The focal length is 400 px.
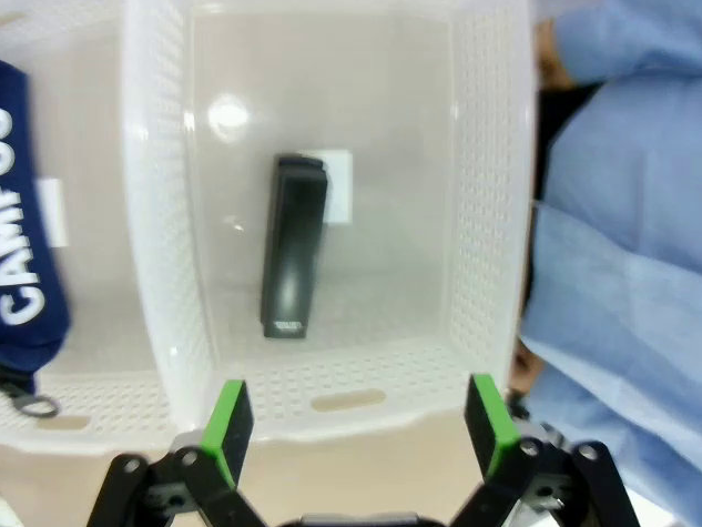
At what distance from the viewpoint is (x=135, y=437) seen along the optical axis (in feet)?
0.720

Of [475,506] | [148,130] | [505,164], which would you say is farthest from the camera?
[505,164]

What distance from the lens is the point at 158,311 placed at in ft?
0.641

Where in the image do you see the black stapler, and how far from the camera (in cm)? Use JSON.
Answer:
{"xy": [294, 247], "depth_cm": 22.7}

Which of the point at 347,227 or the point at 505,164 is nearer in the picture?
the point at 505,164

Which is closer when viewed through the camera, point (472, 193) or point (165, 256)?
point (165, 256)

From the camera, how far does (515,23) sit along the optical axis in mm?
194

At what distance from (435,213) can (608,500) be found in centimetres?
23.9

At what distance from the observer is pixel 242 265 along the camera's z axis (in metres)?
0.273

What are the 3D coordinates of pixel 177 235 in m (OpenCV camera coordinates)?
(-0.102, -0.017, 0.223)

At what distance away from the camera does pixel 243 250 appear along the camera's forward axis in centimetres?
27.0

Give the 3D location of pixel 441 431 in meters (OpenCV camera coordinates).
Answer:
(0.088, 0.162, 0.360)

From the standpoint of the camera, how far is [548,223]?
35.7 centimetres

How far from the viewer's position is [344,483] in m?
0.356

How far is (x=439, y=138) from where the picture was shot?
0.271m

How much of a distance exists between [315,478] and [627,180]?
389 mm

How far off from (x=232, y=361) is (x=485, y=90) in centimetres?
26.0

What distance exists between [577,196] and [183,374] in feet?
1.142
